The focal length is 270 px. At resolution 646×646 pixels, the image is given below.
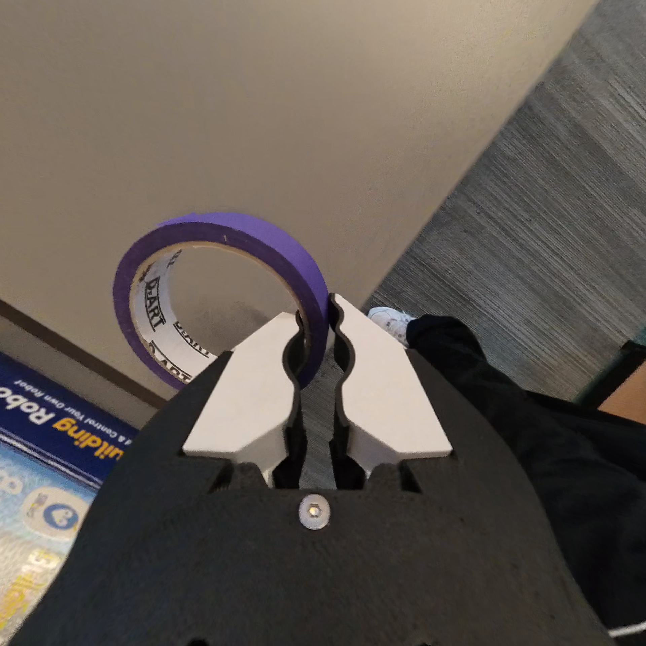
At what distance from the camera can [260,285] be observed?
0.176m

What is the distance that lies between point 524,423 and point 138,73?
0.454m

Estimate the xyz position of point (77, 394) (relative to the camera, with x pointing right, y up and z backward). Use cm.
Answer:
(-20.6, -6.0, -22.7)

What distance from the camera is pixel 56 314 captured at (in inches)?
6.89

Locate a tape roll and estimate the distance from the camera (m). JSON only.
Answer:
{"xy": [223, 297], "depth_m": 0.177}

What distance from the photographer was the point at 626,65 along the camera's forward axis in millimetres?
795

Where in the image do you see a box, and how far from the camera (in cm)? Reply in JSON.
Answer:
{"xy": [45, 454], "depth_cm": 18.2}

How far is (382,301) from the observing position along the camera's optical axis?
36.97 inches

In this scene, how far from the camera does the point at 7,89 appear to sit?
149 millimetres

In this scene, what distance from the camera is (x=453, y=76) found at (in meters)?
0.153

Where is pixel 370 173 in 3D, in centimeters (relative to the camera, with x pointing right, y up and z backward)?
(2.9, 9.0, -16.3)

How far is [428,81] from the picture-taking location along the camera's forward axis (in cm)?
15.3

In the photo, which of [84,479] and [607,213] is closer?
[84,479]

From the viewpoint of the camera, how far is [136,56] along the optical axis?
14.7 cm

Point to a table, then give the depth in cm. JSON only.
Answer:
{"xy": [244, 105], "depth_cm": 15.4}

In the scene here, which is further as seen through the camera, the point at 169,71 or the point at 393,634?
the point at 169,71

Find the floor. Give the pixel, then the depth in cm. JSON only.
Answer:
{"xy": [541, 244], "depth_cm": 90.5}

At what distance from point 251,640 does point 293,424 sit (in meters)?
0.038

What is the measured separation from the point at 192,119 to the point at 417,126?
12.9 centimetres

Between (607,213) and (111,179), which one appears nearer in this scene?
(111,179)
